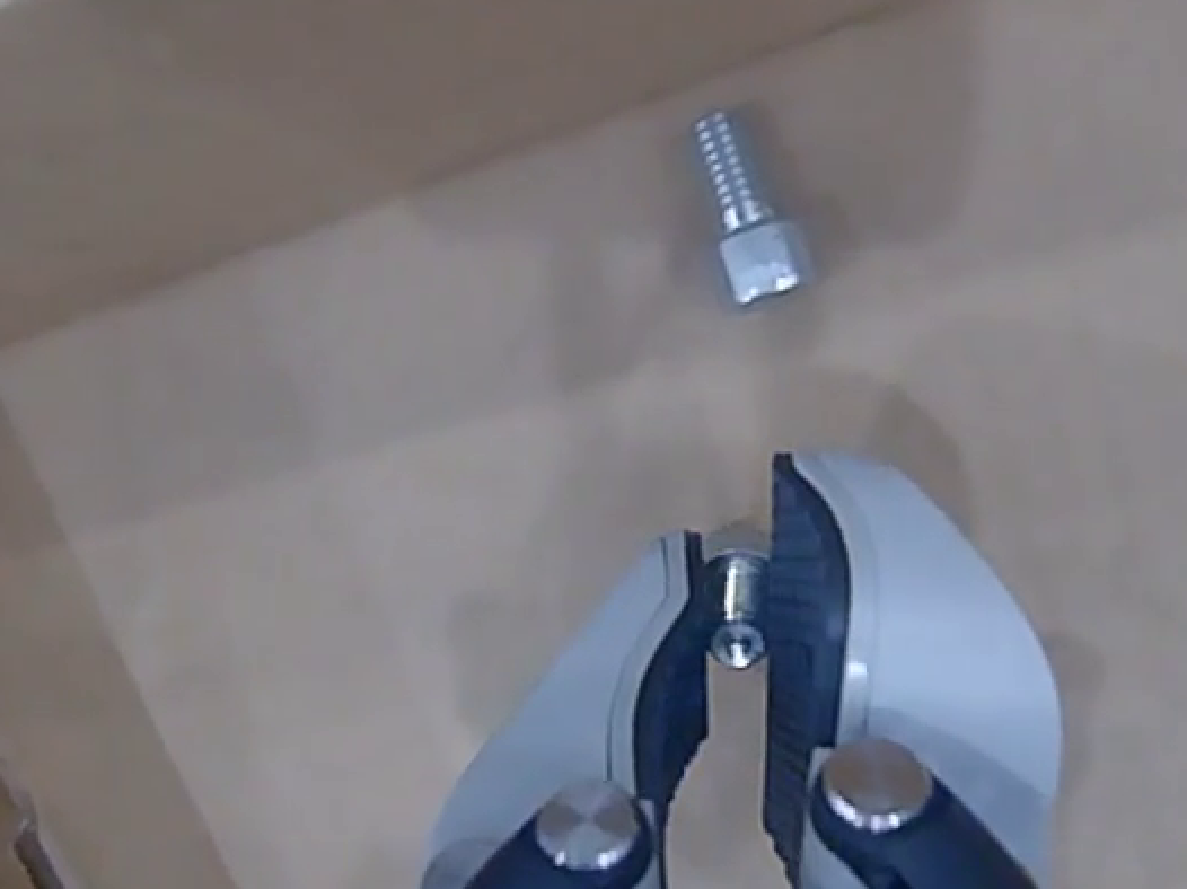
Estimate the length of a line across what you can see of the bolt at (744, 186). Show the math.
Physical size ~ 2.2 cm
Edge pixels: (726, 111), (773, 299)
Apparent size = sqrt((773 - 726)**2 + (299 - 111)**2) = 194 px
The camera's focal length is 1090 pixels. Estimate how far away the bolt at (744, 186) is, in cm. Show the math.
Depth = focal length * physical size / apparent size = 1090 * 2.2 / 194 = 12.4 cm
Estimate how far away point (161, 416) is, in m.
0.146
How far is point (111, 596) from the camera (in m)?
0.156
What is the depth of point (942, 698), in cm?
10.2
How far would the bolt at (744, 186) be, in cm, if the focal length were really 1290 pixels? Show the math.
Depth = focal length * physical size / apparent size = 1290 * 2.2 / 194 = 14.6 cm
